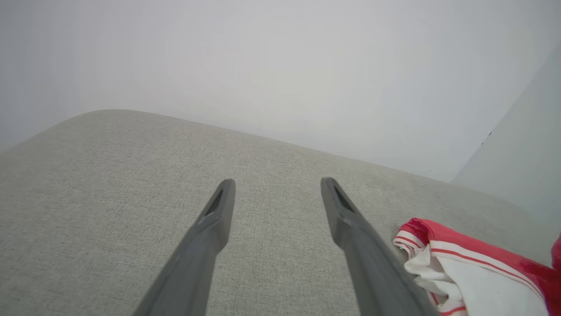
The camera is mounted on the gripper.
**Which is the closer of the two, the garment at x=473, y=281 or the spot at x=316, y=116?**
garment at x=473, y=281

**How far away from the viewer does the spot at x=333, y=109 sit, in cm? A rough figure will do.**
60

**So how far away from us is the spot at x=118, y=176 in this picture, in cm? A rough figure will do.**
25

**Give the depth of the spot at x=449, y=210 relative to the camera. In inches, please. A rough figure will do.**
14

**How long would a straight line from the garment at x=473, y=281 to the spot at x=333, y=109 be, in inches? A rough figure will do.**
18

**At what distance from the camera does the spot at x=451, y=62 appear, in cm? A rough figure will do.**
55

